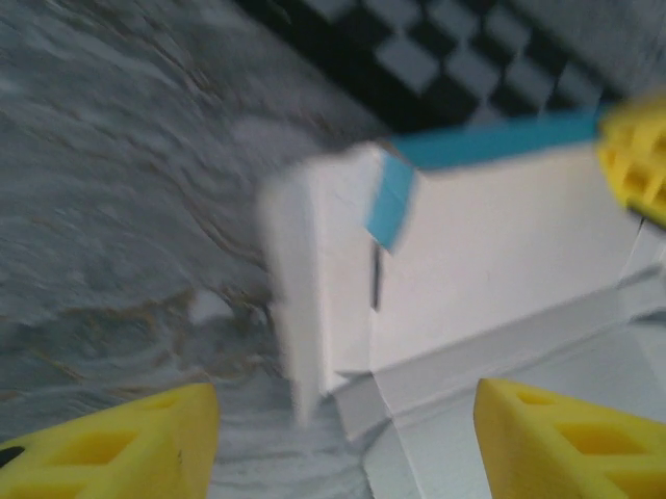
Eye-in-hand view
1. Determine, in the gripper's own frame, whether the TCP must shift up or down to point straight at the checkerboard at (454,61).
up
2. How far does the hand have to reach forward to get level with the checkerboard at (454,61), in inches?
10.5
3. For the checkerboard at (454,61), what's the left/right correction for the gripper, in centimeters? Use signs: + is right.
+8.3
